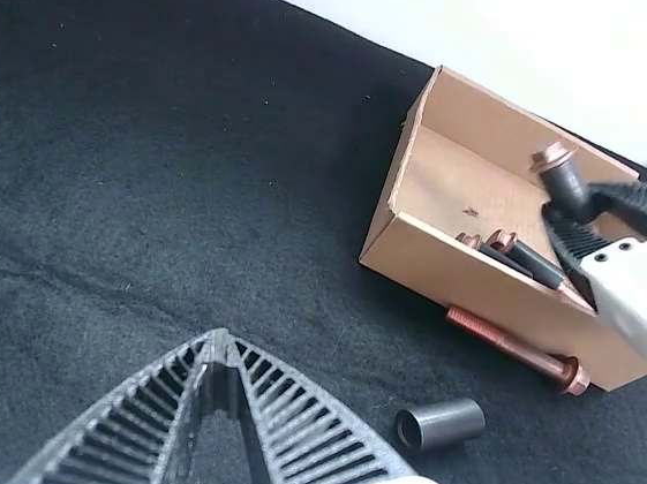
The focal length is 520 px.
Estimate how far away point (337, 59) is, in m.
0.389
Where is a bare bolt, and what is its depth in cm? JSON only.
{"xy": [514, 350], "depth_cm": 27.1}
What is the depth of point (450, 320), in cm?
27.3
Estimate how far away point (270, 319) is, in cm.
23.7
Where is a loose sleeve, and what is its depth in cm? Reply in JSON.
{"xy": [442, 424], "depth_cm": 22.2}
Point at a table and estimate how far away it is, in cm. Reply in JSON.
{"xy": [83, 167], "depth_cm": 24.9}
